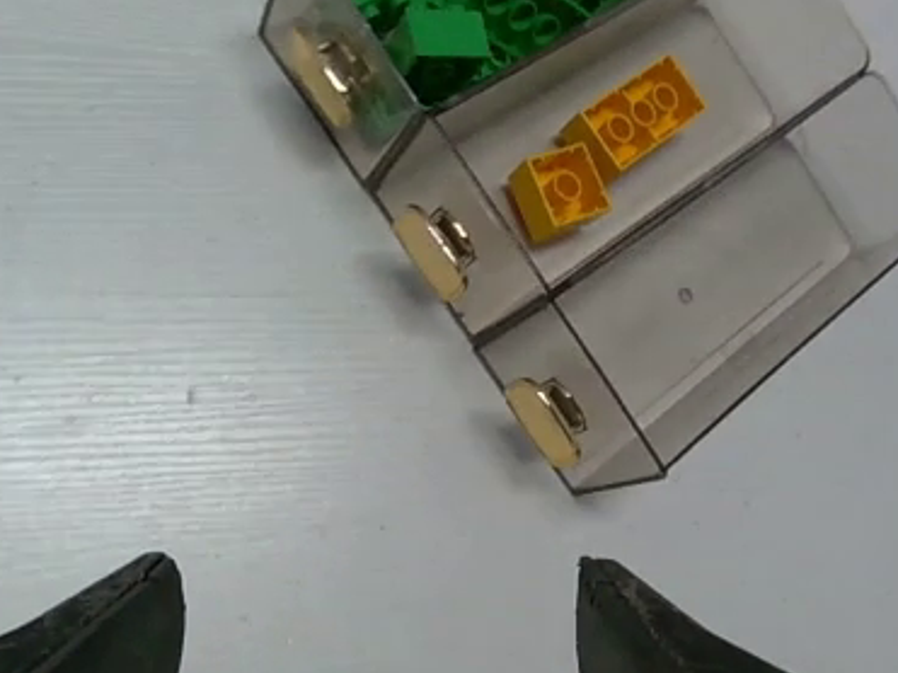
Estimate the yellow lego @ (555, 185)'s real width, not how big it looks in the image.
=> About 3.9 cm.
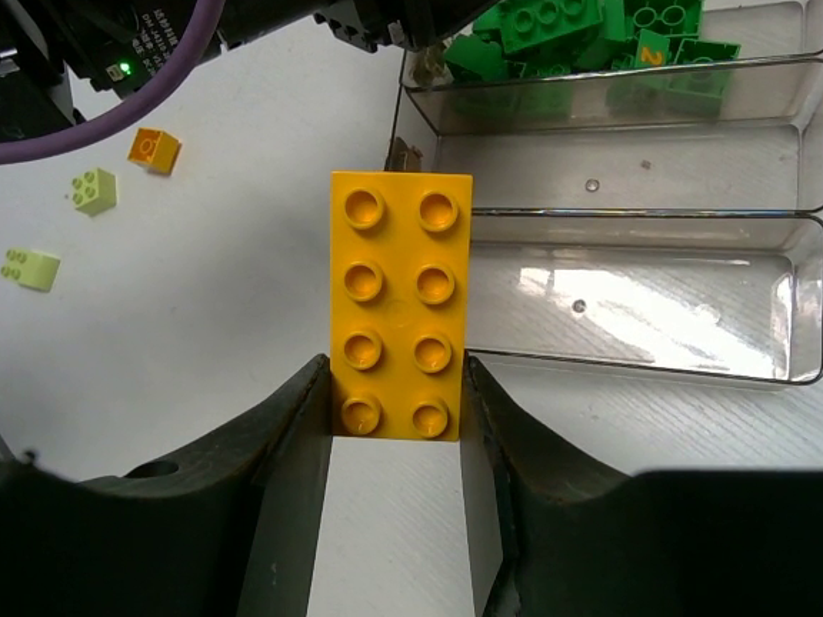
Estimate the pale green lego @ (32, 269)'s real width, not how big it looks in the image.
=> About 3.3 cm.
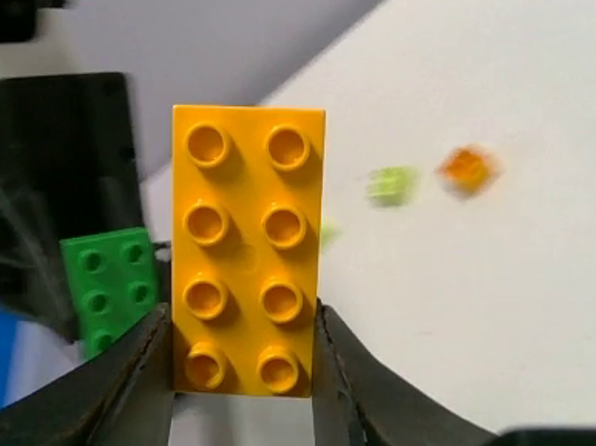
Estimate the orange lego @ (468, 170)'s real width, not how big it looks in the image.
=> About 3.8 cm.
